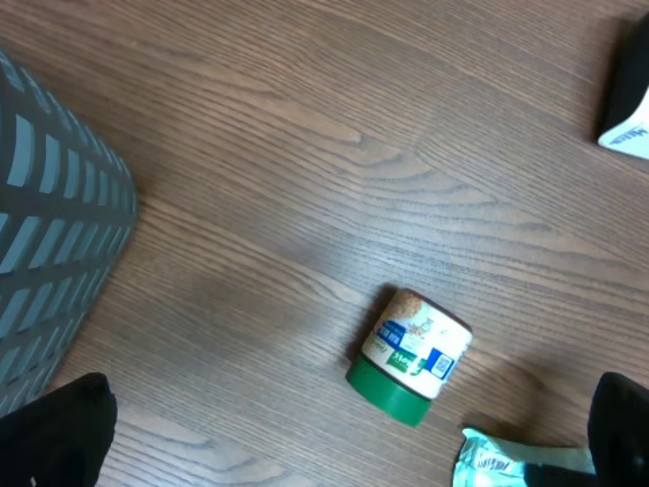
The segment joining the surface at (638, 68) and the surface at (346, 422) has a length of 14.8 inches.
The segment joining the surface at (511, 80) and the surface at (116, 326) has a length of 15.6 inches.
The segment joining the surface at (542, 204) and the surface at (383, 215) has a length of 5.7 inches.
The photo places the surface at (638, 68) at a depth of 13.8 inches.
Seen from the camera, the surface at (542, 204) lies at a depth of 15.2 inches.
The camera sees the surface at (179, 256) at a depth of 14.2 inches.
